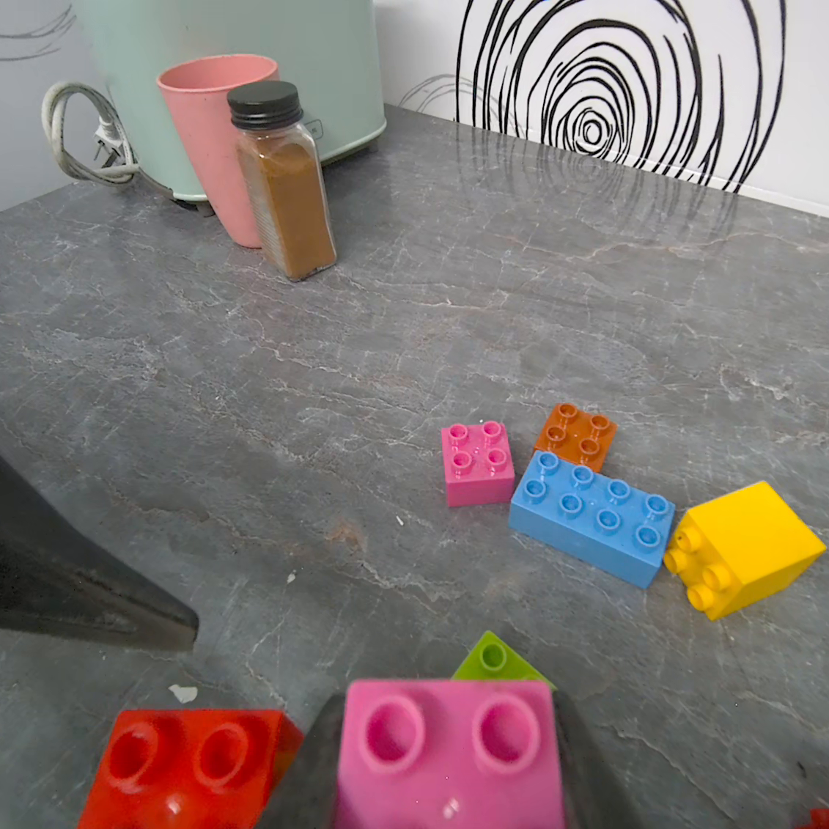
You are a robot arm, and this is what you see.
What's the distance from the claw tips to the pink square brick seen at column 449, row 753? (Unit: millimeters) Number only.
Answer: 28
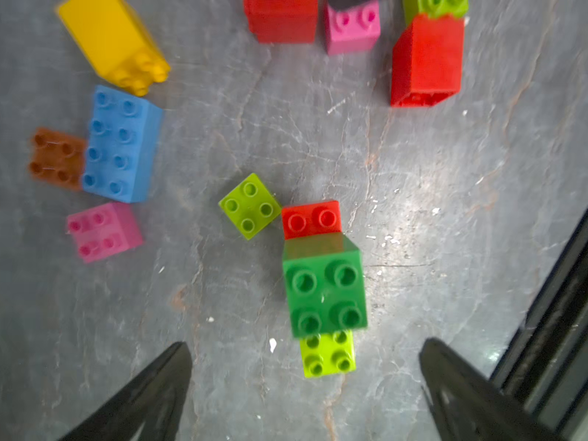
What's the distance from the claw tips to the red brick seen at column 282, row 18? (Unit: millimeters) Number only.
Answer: 171
